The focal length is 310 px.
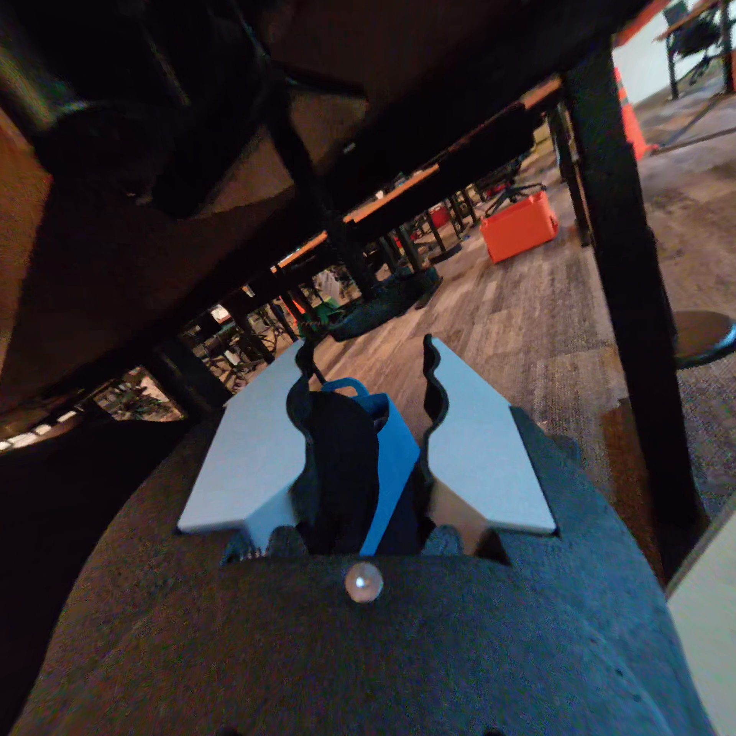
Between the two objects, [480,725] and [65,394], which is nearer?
[480,725]

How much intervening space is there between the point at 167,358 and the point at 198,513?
107.5 centimetres

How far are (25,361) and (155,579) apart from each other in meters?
0.47

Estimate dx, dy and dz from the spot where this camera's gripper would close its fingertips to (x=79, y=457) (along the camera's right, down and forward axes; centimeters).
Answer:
(-22.3, 8.4, 8.6)

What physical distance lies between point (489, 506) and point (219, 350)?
11.241 feet

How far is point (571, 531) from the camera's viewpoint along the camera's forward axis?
0.06 m

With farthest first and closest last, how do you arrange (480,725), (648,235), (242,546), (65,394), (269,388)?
(65,394) → (648,235) → (269,388) → (242,546) → (480,725)

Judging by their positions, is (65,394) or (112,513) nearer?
(112,513)

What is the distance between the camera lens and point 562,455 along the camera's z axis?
0.08 m

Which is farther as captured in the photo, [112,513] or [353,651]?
[112,513]

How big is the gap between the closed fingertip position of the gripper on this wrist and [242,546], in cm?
10.7

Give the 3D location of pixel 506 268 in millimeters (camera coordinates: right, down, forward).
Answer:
(909, -651, 2021)

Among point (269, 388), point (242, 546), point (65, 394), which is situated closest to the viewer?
point (242, 546)

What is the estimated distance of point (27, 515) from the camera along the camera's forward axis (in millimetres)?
195

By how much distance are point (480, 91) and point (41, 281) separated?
1.221 ft

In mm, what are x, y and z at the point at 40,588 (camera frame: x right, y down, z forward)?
(-177, 119, 167)

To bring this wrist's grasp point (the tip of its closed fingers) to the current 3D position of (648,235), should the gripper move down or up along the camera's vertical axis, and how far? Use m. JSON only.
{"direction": "up", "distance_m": 0.121}

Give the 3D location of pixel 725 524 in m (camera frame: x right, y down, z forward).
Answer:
(0.192, 0.084, 0.166)

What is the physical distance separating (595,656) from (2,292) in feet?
1.08

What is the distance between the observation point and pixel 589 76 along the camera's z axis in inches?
10.92

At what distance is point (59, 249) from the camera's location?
0.570 feet

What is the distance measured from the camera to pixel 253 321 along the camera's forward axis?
4.38 m

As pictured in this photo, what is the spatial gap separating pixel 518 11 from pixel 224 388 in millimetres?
1041

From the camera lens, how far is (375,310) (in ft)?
0.38

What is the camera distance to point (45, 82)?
0.05 m

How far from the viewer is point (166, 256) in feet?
0.89

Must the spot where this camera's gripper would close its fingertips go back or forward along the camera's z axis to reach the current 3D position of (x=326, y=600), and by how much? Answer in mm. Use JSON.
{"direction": "back", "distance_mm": 105}
